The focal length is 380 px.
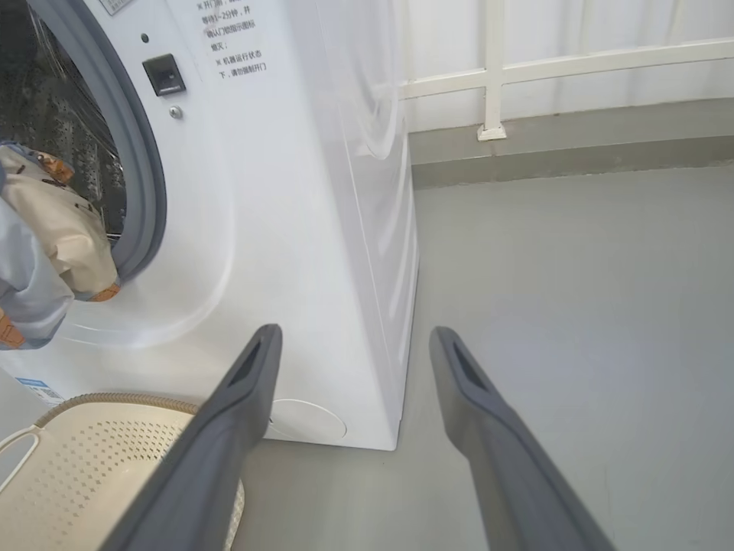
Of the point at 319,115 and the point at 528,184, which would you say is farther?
the point at 528,184

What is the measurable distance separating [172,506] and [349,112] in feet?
0.860

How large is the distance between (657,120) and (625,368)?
0.733 metres

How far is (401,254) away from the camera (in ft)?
1.666

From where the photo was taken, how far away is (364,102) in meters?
0.307

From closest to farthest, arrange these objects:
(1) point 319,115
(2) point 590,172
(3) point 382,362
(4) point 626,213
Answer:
1. (1) point 319,115
2. (3) point 382,362
3. (4) point 626,213
4. (2) point 590,172

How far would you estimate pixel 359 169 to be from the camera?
290 mm

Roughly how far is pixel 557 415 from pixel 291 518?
348 mm

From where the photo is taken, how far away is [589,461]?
1.393 ft

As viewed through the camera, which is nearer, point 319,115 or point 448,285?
point 319,115

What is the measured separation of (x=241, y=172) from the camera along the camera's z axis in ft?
0.771

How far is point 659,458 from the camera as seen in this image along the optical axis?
41.4 centimetres

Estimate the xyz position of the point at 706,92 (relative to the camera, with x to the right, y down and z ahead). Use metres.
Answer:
(0.838, -0.453, 0.929)

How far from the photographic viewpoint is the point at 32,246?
27.3 centimetres

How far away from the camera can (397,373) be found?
0.465 meters

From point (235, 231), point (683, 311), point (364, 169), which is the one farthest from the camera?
point (683, 311)

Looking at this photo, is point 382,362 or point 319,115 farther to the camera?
point 382,362

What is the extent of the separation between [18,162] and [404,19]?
31.94 inches

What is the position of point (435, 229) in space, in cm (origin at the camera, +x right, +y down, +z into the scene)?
(15.3, -10.1, 84.9)

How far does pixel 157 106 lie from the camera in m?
0.236

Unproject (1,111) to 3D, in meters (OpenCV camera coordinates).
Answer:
(-0.474, -0.214, 0.438)

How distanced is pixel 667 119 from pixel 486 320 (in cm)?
74.8

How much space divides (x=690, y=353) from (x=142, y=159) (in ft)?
2.188
